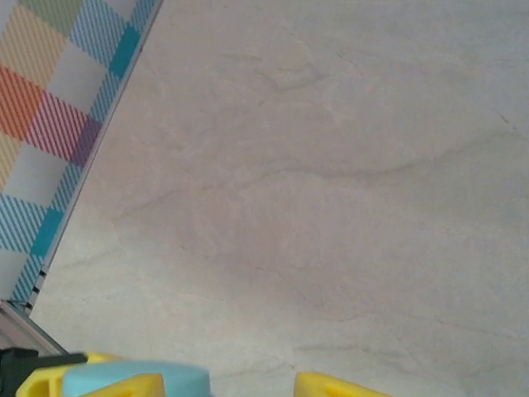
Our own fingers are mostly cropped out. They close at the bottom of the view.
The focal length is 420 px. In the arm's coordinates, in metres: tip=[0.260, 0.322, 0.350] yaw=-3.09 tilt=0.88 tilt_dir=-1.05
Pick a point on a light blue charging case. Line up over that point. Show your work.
Light blue charging case: pixel (187, 381)
Where the gripper would land: (406, 369)
Error right in the picture ≈ -0.036 m
Error up in the picture ≈ 0.001 m
Picture right, in the arm's axes = (cos(yaw), sin(yaw)) = (cos(-3.09), sin(-3.09)) = (-0.999, -0.052)
Picture up, in the arm's axes = (-sin(yaw), cos(yaw)) = (0.052, -0.999)
Move = error right × picture right + error up × picture up = -0.036 × (-0.999, -0.052) + 0.001 × (0.052, -0.999) = (0.036, 0.001) m
Goal = tip + move = (0.260, 0.322) + (0.036, 0.001) = (0.296, 0.323) m
Length of the move = √(0.036² + 0.001²) = 0.036 m
Lined up before moving (within 0.02 m)? 0.036 ≥ 0.02, so no
